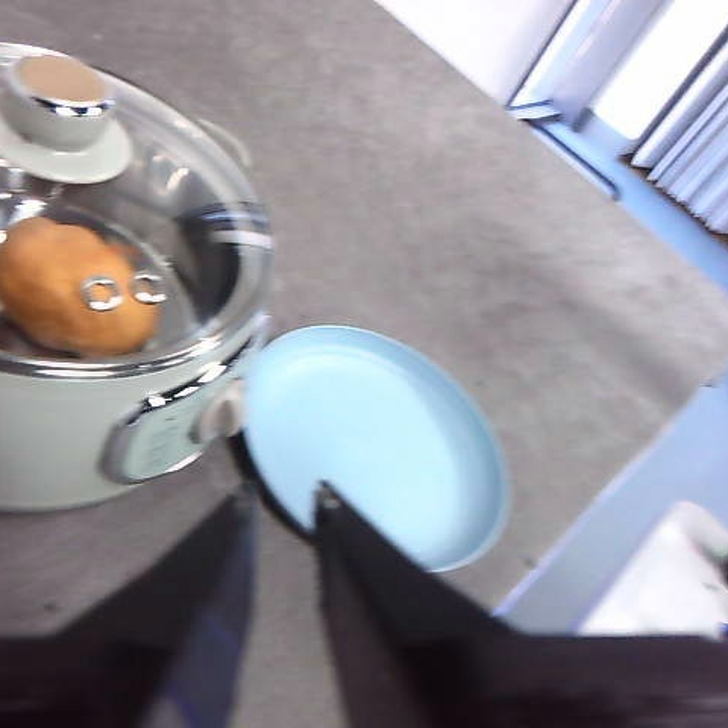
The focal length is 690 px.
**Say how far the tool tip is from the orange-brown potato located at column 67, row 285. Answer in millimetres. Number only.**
260

